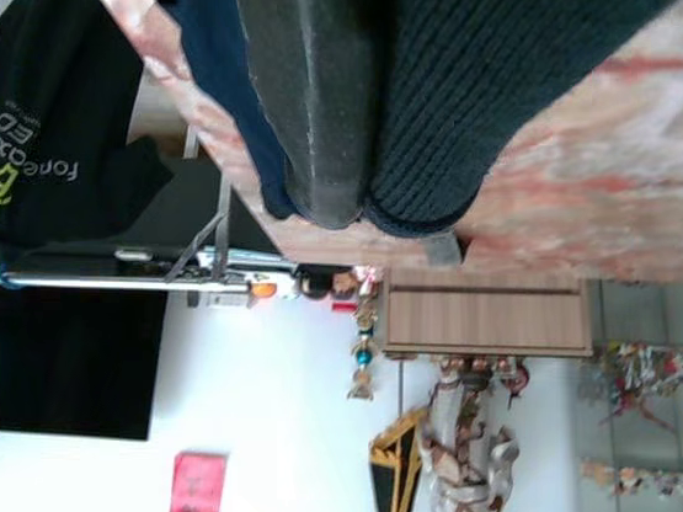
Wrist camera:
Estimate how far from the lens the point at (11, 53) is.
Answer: about 35.5 inches
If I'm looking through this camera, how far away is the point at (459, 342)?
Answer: about 50.9 inches
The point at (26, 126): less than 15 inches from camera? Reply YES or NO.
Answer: NO
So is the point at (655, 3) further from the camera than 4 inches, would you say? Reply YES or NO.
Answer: NO
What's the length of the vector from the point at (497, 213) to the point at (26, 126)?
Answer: about 33.2 inches
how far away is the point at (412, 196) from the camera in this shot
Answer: about 3.2 inches
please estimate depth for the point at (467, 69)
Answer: about 3.0 inches
